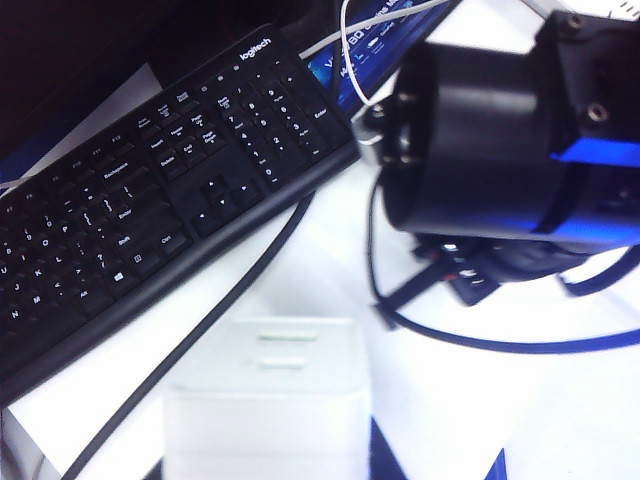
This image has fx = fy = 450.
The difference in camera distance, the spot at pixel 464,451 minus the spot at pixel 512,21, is -105 mm.
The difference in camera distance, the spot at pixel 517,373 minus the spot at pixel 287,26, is -96 mm.
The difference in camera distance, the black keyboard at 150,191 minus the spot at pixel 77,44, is 110 mm.
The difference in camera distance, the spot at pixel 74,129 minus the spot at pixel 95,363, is 73 mm.
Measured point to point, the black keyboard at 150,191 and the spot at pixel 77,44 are 129 mm apart.
